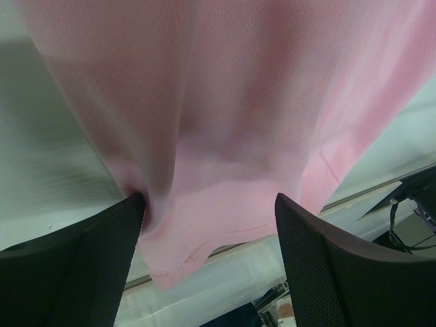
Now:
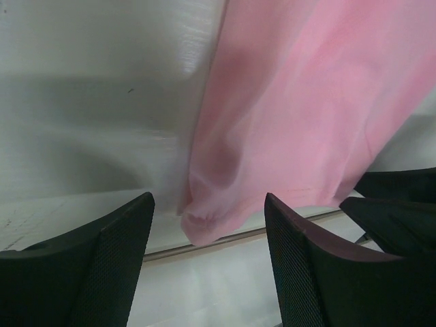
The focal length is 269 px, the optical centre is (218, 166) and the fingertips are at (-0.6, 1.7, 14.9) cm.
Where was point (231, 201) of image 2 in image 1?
[181, 256]
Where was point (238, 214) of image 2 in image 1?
[193, 260]
